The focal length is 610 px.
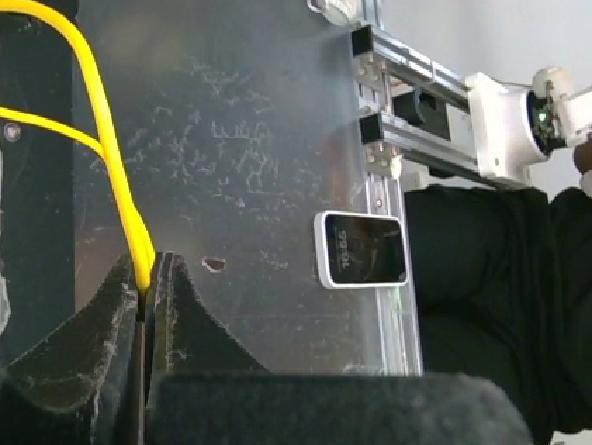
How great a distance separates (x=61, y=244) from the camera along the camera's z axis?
382mm

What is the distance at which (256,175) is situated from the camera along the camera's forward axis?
0.559 metres

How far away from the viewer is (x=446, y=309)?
3.194ft

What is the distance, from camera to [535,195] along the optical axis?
105.1cm

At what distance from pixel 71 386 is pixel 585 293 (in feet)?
3.211

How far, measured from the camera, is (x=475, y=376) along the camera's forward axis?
92.4 cm

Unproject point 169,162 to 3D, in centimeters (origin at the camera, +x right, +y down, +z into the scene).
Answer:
(-10.1, -4.8, 47.4)

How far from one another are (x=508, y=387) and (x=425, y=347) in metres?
0.140

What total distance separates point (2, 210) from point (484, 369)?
762 mm

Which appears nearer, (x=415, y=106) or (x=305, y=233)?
(x=305, y=233)

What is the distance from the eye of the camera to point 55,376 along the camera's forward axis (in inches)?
2.86

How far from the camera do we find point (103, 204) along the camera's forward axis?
415 millimetres

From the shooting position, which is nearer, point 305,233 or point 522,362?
point 305,233

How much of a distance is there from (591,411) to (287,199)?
655mm

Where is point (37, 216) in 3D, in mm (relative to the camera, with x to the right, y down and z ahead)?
(-166, -4, 371)

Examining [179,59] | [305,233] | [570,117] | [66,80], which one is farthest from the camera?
[570,117]

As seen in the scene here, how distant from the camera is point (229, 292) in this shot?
0.509 metres
